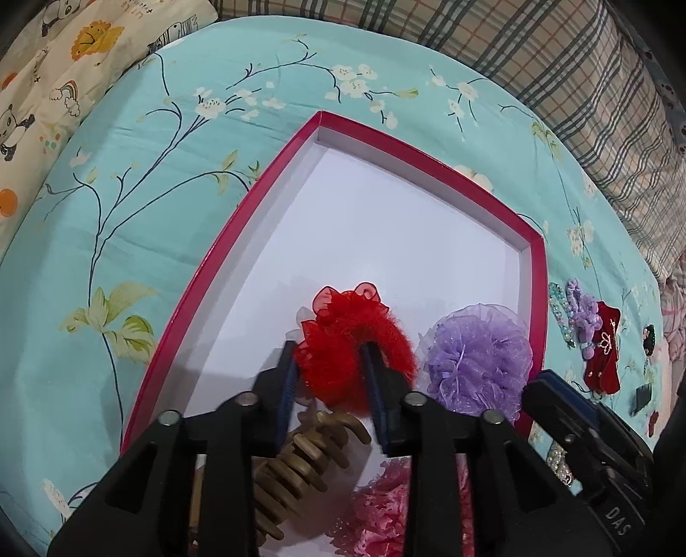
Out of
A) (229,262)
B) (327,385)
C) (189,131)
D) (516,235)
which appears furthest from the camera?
(516,235)

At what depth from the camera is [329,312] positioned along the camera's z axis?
11.9 cm

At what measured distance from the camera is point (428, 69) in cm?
20.4

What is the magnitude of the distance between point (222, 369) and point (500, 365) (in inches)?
5.87

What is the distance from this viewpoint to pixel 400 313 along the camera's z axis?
151 millimetres

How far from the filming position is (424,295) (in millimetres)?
158

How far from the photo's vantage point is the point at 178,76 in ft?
0.518

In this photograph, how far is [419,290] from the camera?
159mm

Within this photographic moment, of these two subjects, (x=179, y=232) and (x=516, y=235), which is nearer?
(x=179, y=232)

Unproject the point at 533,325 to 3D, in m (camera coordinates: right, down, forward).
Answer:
(0.150, 0.033, 0.152)

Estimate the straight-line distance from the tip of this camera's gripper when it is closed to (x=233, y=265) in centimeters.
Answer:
6.8

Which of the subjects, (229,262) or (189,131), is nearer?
(229,262)

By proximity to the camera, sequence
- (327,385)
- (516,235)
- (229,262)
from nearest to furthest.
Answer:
(327,385)
(229,262)
(516,235)

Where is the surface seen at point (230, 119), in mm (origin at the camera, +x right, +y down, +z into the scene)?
(-76, -123, 164)

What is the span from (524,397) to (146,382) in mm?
177

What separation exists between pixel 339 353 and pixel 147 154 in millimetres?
189

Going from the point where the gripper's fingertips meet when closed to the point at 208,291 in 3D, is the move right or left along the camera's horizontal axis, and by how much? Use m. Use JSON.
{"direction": "left", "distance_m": 0.060}

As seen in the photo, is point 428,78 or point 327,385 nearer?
point 327,385

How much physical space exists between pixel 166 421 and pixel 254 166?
15.6 cm

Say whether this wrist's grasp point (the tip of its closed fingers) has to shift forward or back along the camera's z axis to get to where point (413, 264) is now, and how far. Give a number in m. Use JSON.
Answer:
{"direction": "forward", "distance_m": 0.033}

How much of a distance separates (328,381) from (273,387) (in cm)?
3.0

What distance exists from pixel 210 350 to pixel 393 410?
95 mm

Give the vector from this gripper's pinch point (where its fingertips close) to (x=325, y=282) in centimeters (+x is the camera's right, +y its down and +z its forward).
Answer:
(-0.3, -3.4, 1.8)

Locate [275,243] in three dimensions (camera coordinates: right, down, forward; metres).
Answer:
(-0.032, -0.022, 0.149)

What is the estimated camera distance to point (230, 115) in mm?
164

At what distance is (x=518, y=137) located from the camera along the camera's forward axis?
0.689 ft

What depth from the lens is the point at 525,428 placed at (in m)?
0.115
